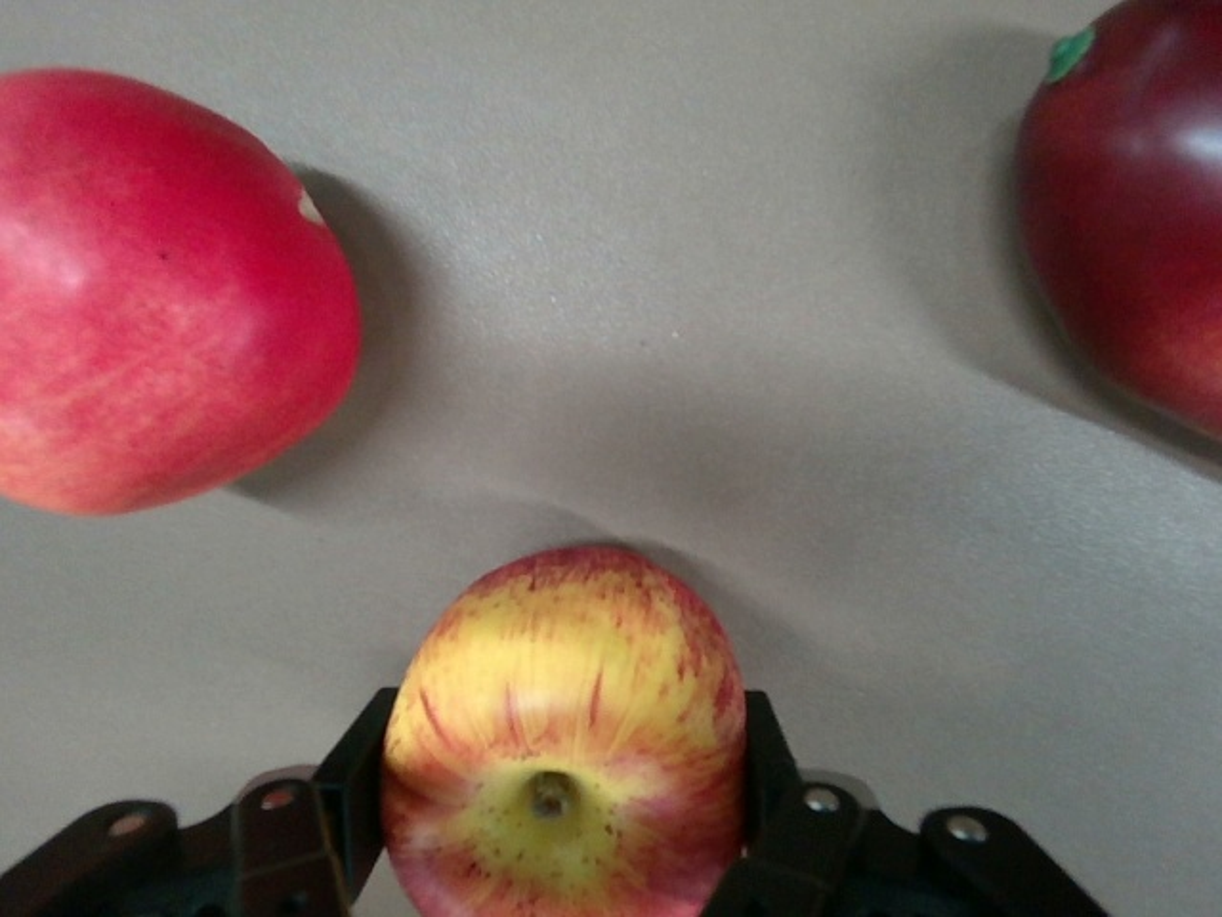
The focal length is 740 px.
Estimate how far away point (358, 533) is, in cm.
18.4
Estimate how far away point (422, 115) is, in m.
0.17
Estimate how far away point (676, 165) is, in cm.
16.6
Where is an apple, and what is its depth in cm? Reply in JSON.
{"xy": [566, 734], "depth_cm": 12.1}
